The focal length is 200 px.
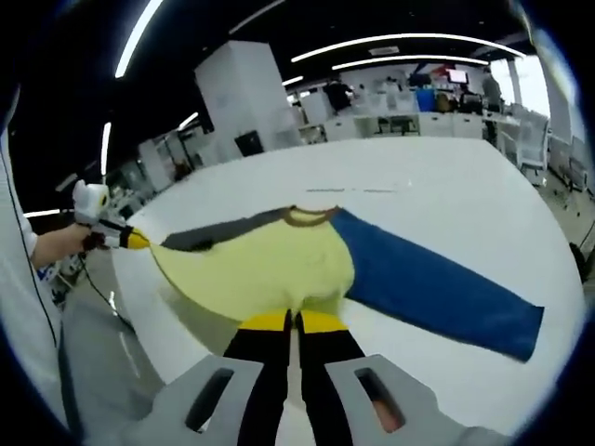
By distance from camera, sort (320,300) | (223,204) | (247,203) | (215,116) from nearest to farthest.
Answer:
1. (320,300)
2. (247,203)
3. (223,204)
4. (215,116)

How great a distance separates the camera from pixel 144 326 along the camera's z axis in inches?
10.89

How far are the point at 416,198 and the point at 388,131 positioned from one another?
186.94 inches

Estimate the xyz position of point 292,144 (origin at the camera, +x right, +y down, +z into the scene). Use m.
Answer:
(-0.026, -1.364, 3.214)

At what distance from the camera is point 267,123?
281.8 centimetres

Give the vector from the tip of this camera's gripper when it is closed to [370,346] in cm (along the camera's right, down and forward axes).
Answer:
(7.4, 8.1, 4.9)

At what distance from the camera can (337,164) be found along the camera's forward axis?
694mm

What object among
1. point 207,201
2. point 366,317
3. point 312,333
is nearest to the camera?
point 312,333

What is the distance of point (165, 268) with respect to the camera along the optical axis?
0.274 m

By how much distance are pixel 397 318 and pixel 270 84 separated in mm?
3624

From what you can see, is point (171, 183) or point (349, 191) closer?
point (349, 191)

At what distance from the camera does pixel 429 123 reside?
1.536 m

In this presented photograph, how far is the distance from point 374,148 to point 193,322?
0.858 m

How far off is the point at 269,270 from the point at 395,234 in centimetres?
22.8

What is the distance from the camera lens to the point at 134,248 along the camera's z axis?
0.950ft

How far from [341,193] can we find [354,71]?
27.894 ft

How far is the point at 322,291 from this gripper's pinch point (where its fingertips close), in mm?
135

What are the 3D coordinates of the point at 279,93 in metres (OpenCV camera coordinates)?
(-0.257, -2.311, 2.948)

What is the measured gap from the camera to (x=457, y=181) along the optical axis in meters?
0.373

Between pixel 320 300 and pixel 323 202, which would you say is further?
pixel 323 202

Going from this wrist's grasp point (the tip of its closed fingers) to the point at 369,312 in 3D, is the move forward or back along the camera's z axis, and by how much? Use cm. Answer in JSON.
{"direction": "forward", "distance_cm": 8.6}

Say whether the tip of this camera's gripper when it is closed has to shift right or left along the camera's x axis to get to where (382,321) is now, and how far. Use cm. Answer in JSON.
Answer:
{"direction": "right", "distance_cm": 9.4}

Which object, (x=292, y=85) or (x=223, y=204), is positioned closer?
(x=223, y=204)

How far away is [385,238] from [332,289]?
0.441 ft

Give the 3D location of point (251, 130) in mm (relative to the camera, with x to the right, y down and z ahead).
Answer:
(-660, -1452, 2790)

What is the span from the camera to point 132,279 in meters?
0.446

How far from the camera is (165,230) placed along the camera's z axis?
0.681 m
